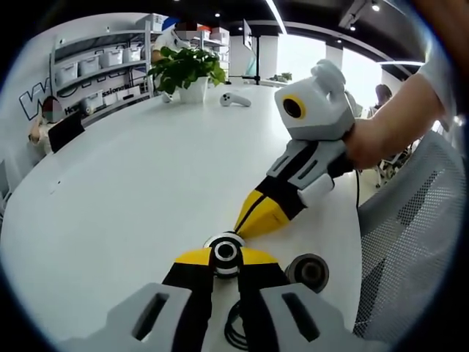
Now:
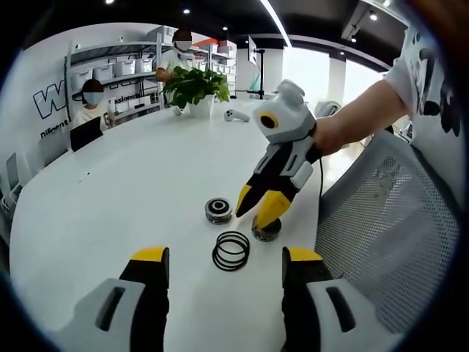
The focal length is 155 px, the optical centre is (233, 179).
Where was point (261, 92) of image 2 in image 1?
[257, 78]
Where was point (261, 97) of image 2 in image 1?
[257, 83]
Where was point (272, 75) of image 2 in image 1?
[267, 62]
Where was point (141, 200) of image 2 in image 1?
[109, 228]
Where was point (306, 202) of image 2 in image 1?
[346, 220]
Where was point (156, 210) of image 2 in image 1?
[129, 247]
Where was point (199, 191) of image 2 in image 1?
[192, 213]
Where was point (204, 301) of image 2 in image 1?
out of view
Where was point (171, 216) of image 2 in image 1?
[151, 261]
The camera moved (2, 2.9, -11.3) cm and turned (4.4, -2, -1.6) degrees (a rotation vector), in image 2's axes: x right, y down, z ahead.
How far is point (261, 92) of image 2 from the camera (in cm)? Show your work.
Match in image 1: (257, 78)
Lens distortion: too large to triangulate
Estimated depth ≈ 179.9 cm
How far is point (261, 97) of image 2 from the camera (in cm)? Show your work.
Match in image 1: (257, 83)
Lens distortion: too large to triangulate
Estimated depth ≈ 189.1 cm
